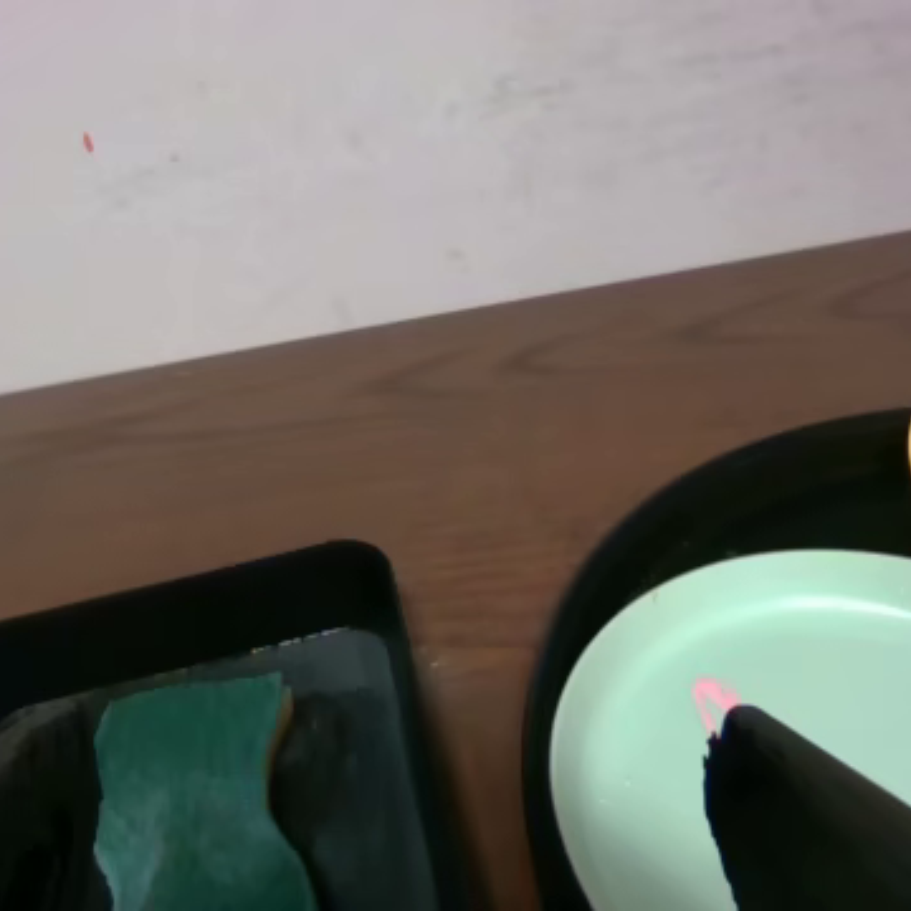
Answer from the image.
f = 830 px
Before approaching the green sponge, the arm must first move two inches left and five inches down.
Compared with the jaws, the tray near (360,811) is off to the left.
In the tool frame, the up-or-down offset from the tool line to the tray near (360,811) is six inches down.
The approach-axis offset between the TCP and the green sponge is four inches.
